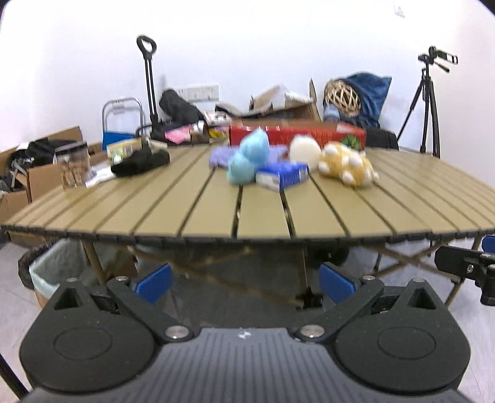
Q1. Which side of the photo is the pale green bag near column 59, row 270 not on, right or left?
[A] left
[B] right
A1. B

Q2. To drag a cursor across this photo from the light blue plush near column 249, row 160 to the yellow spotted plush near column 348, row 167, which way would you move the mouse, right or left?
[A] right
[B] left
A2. A

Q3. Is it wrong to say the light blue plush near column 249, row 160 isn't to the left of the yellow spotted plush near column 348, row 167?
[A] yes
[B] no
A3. A

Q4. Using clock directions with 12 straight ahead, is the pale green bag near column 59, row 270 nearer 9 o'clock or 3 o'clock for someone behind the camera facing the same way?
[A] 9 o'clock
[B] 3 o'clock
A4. A

